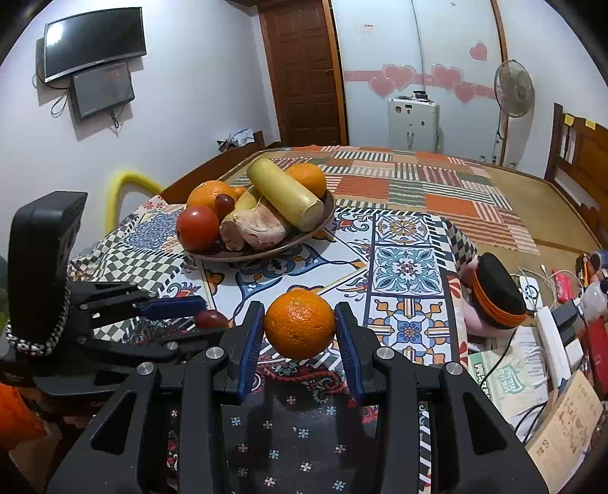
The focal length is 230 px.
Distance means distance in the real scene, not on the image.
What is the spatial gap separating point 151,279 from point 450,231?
39.0cm

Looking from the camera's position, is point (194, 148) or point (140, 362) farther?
point (194, 148)

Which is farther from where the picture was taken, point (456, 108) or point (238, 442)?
point (456, 108)

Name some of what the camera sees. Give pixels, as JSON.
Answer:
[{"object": "fan", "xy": [512, 89]}]

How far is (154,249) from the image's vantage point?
0.300m

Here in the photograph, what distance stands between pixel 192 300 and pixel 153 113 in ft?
5.349

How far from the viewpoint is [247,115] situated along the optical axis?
2181 mm

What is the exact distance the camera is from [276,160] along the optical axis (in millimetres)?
1154

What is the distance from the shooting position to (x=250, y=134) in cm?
188.7

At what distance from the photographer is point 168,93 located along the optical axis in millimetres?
1209

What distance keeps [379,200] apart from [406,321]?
23.41 inches

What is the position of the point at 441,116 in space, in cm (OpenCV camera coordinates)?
(120.4, -113.2, 144.3)

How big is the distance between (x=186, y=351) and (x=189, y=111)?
6.281 ft

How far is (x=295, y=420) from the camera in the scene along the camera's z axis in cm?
11.6

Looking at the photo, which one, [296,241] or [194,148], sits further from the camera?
[194,148]

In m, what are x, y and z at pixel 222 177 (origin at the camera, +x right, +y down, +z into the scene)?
(-0.365, -0.365, 1.067)

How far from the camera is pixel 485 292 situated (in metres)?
0.276

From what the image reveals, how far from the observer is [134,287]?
0.548 ft
